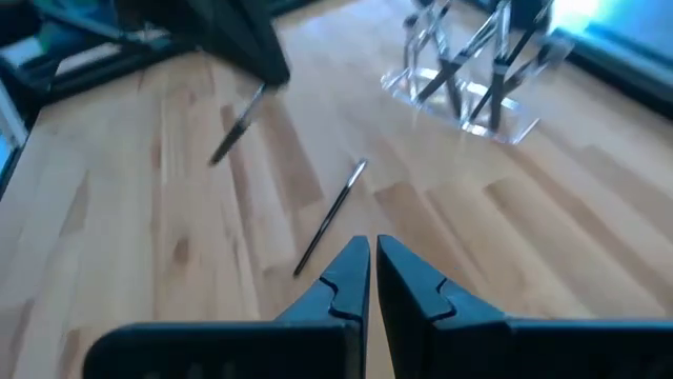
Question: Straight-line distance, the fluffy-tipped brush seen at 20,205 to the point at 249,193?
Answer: not in the image

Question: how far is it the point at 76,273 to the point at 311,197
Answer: 25.4 centimeters

